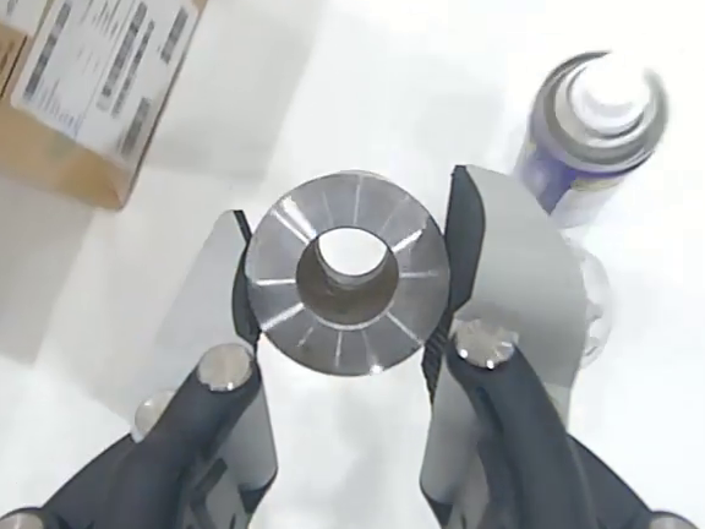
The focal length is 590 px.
In the camera's view, which way would the white cap at (610, 93) need to slide to line up with the shiny metal disc: left or right? Format: JSON -> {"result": "left"}
If a spotlight sweeping sideways lit the white cap at (610, 93) first and then the shiny metal disc, which way was it moving, right or left? Format: JSON -> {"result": "left"}
If the white cap at (610, 93) is ranked as less distant from the camera than the shiny metal disc, is that ranking correct or wrong? Format: JSON -> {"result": "wrong"}
If the white cap at (610, 93) and the shiny metal disc were slid sideways until both sat on one line of sight from the camera, which would block the view of the other, the shiny metal disc or the white cap at (610, 93)? Format: JSON -> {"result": "the shiny metal disc"}
